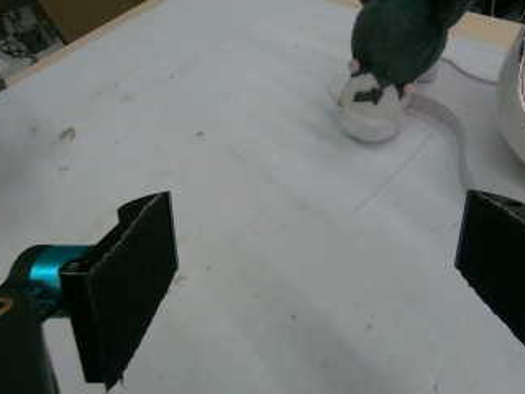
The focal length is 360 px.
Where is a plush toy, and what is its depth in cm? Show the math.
Pixel: (401, 27)
Opposite edges: (353, 35), (421, 73)
Apparent size = √((421 − 353)² + (73 − 35)²) = 78 px
Physical size ≈ 5.2 cm
Depth = focal length × physical size / apparent size = 360 × 5.2 / 78 = 24.0 cm
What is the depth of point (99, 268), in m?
0.066
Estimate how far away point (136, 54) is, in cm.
45.1
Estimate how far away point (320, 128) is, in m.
0.303
